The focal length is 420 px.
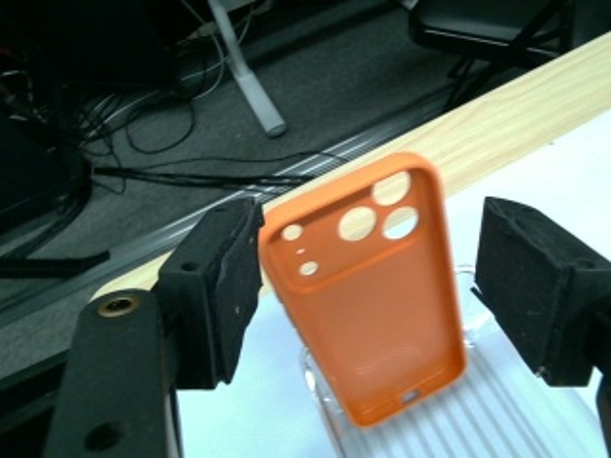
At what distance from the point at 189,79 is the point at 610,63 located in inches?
61.67

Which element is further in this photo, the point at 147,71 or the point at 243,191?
the point at 147,71

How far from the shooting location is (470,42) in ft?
2.59

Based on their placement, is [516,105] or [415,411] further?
[516,105]

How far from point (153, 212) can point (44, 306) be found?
374 mm

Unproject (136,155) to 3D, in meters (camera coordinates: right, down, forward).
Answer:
(-0.575, -0.253, 1.479)

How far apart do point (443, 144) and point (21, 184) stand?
1287 millimetres

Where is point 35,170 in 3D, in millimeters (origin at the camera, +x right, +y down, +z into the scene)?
(-773, -168, 1262)

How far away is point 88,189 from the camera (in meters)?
1.40

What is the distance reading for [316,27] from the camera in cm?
171.2

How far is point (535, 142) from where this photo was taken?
349 mm

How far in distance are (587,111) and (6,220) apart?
4.797 feet

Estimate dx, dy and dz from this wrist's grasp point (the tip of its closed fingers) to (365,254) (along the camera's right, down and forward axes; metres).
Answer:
(0.006, 0.009, 0.066)

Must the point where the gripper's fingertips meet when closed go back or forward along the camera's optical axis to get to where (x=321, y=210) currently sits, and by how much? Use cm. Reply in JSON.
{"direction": "forward", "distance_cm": 4.4}

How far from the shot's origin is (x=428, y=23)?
0.84 metres

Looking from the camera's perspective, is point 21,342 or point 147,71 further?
point 147,71

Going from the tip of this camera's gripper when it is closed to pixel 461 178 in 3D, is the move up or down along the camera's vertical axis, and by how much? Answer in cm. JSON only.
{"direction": "up", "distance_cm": 4.6}

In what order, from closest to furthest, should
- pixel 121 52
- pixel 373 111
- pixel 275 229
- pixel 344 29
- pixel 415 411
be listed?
1. pixel 275 229
2. pixel 415 411
3. pixel 373 111
4. pixel 121 52
5. pixel 344 29

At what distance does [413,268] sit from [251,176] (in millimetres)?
1152

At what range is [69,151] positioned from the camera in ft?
4.70

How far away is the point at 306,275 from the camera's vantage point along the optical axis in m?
0.17

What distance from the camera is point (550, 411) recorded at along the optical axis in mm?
218

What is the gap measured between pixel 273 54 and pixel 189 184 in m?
0.69

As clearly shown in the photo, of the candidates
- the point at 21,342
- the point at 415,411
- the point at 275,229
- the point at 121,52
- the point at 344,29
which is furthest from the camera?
the point at 344,29

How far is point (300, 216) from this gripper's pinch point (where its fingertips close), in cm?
4.8

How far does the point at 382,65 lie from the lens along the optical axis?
1.48 meters

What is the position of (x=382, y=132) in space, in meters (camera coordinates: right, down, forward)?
(0.246, -0.303, 1.287)
